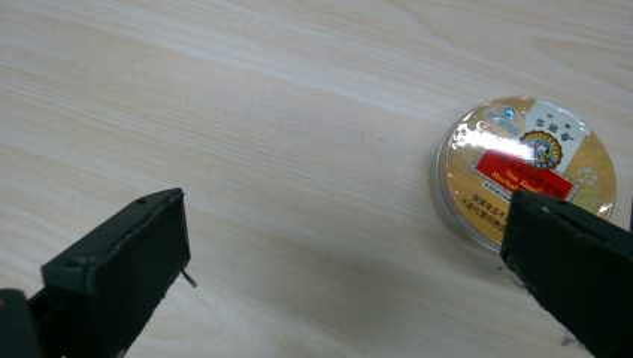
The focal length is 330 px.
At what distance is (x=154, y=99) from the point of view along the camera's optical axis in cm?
17.8

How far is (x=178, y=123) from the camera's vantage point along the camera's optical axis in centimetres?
17.4

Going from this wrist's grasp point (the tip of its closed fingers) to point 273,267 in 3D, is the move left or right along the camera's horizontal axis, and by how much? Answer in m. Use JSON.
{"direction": "left", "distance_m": 0.029}

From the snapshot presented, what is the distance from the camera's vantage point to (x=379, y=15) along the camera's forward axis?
18.7 cm

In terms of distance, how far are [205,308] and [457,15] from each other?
206mm

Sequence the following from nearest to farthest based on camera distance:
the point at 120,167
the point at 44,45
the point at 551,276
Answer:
the point at 551,276, the point at 120,167, the point at 44,45

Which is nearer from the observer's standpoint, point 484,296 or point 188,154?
point 484,296

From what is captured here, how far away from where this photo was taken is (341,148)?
6.57 inches

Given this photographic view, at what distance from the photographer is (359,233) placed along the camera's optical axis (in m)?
0.156

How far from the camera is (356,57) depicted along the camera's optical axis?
0.180m

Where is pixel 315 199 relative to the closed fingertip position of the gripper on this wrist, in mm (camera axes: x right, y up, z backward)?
(-9, -4, -48)

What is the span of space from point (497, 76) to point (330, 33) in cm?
9.5

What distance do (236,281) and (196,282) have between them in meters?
0.019

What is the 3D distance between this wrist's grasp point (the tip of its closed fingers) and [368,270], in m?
0.055

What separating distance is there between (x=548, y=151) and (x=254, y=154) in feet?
0.441

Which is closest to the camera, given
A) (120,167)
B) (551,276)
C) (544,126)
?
(551,276)

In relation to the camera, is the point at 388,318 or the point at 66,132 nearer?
the point at 388,318

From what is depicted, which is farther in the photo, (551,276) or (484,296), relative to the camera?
(484,296)

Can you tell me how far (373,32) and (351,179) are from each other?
0.289ft

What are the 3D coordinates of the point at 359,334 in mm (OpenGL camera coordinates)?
(19, -70, -144)

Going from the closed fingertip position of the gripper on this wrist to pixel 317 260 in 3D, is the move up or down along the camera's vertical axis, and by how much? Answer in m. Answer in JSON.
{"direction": "down", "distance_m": 0.032}

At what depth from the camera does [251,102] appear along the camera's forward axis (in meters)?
0.175

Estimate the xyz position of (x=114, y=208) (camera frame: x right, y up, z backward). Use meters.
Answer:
(-0.102, -0.015, -0.163)

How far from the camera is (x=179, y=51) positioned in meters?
0.185

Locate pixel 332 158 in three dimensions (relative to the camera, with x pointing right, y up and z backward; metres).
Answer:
(0.008, 0.010, -0.166)

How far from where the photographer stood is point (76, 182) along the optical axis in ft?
0.550

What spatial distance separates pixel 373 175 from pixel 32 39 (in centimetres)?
21.5
